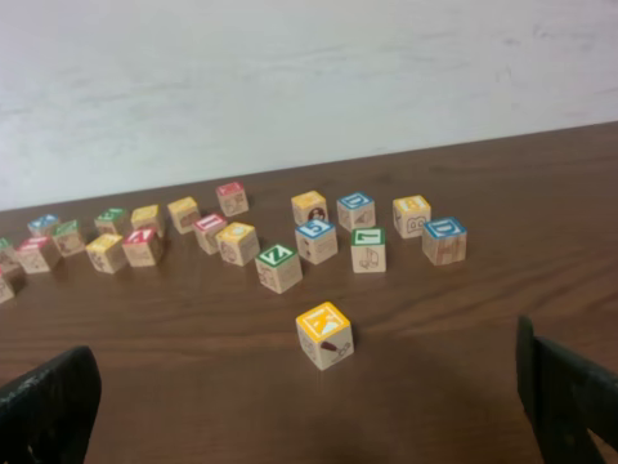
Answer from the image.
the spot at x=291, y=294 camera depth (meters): 0.380
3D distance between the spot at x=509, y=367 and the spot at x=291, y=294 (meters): 0.182
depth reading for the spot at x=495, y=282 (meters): 0.356
